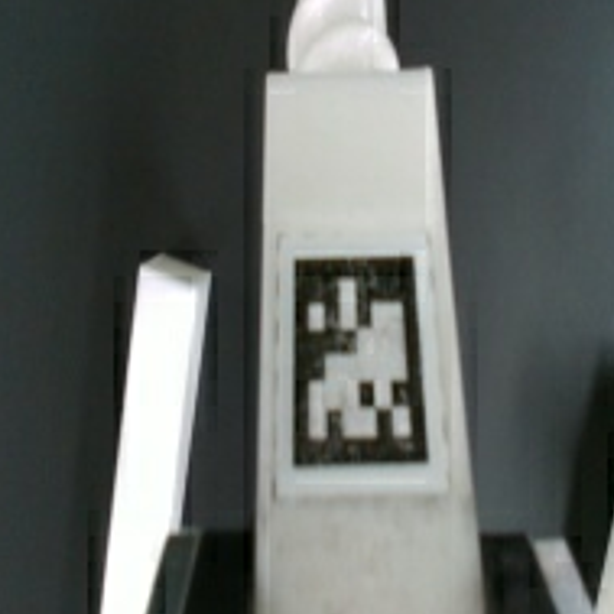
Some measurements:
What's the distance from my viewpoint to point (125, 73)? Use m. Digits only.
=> 0.21
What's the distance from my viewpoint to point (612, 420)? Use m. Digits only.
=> 0.23
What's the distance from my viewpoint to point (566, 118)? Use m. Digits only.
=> 0.22
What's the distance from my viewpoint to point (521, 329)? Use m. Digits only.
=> 0.22
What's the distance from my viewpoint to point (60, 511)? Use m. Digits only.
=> 0.22
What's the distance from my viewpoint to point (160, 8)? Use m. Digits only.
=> 0.21
